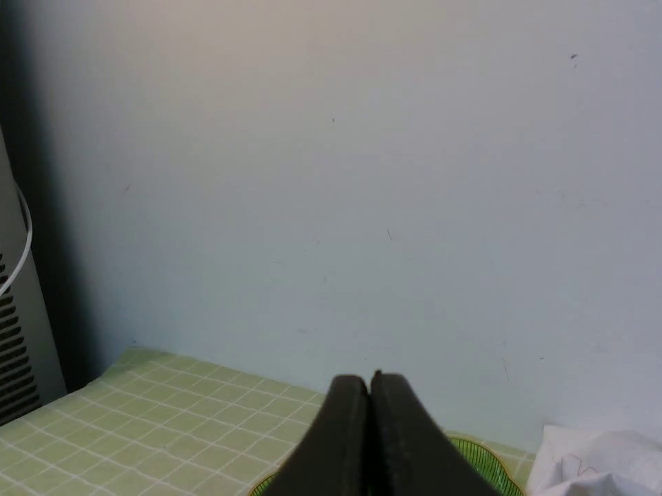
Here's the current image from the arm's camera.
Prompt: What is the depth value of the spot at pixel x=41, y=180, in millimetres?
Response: Depth: 956 millimetres.

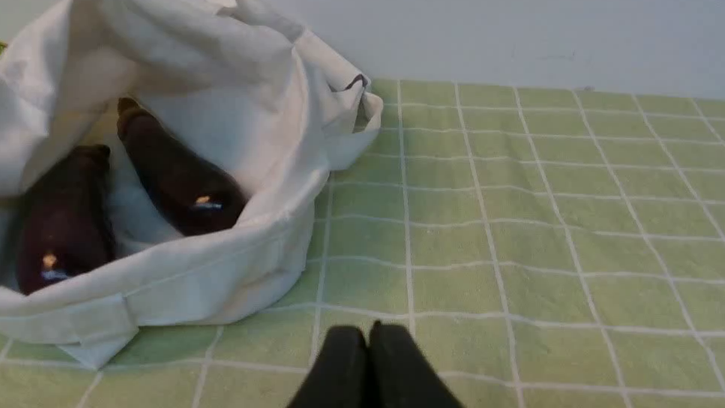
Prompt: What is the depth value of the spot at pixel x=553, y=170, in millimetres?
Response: Depth: 481 millimetres.

